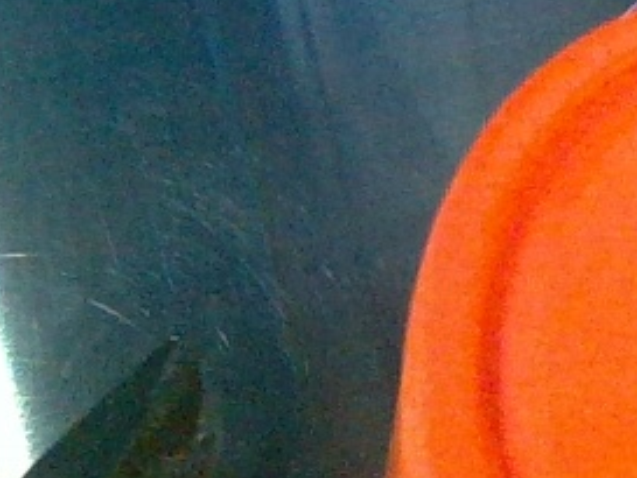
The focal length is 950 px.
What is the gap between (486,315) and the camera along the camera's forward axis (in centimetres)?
5.7

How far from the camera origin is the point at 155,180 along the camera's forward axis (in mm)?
149

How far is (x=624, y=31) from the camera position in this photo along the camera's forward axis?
0.202 ft

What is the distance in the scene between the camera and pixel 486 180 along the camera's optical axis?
59mm

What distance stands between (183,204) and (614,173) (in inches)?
3.79

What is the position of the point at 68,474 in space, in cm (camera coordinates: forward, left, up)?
(7.9, 1.9, -1.8)

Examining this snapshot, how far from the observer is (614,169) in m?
0.058

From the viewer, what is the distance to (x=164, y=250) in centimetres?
14.2

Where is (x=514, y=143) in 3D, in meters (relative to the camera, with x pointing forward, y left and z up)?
(0.060, -0.013, 0.006)

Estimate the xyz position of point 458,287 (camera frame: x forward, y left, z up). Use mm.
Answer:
(58, -9, -3)

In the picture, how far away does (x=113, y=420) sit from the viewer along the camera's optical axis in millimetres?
85

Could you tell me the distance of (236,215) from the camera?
0.144 m

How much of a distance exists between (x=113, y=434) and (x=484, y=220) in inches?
1.61

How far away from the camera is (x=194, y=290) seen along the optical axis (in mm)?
139
